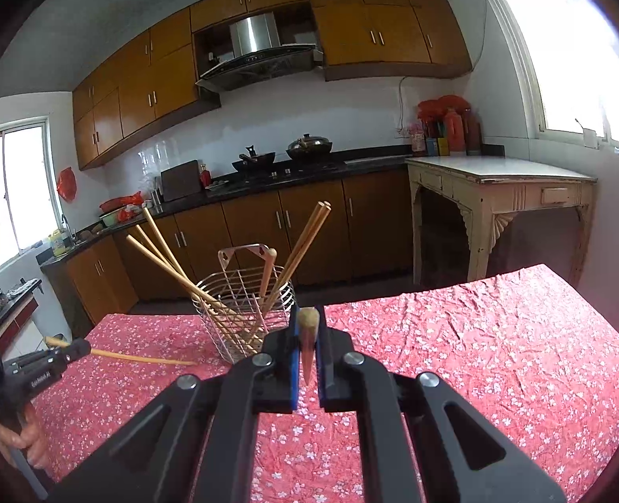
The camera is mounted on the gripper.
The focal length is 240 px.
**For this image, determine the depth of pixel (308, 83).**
5.2 ft

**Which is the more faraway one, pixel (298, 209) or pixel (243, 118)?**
pixel (243, 118)

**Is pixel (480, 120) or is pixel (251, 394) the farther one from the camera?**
pixel (480, 120)

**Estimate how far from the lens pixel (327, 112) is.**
5.5 ft

